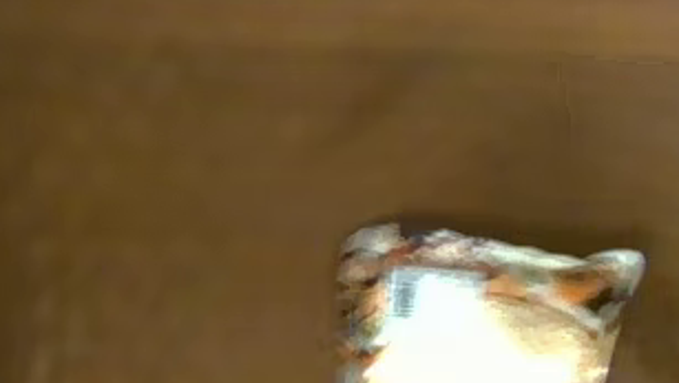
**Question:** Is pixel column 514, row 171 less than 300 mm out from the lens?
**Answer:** No

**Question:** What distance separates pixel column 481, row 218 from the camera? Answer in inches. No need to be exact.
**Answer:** 16

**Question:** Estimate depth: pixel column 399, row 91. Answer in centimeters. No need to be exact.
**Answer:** 42

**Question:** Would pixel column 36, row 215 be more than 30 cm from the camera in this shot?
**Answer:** Yes

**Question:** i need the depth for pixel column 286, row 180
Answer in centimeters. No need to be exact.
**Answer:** 41

